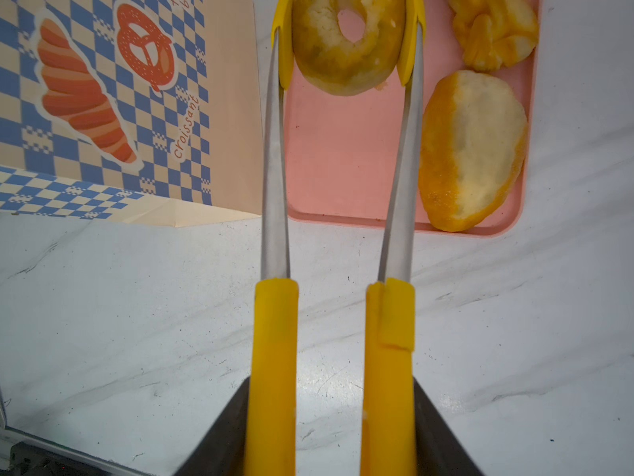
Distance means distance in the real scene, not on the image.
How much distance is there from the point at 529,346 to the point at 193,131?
381 millimetres

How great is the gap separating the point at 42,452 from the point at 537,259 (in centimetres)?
75.7

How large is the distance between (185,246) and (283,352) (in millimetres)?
372

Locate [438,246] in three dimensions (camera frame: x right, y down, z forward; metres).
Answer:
(0.135, 0.009, 0.287)

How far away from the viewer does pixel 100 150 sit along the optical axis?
0.180 metres

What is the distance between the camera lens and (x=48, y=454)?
448 mm

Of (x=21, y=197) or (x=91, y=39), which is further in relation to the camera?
(x=21, y=197)

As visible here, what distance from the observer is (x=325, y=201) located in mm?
326

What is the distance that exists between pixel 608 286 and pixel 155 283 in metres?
0.546

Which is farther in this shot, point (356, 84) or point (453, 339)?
point (453, 339)

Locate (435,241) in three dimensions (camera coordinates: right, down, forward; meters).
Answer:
(0.132, 0.004, 0.289)

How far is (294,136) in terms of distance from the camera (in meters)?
0.339

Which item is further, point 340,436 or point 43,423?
point 43,423

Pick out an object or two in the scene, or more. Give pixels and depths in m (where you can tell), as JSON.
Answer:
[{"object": "tray", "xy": [343, 165], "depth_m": 0.319}, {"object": "ring", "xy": [330, 62]}]

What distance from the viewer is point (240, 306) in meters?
0.364

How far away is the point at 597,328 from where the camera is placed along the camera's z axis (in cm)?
24.1

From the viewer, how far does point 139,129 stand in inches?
8.12

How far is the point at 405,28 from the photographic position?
10.9 centimetres
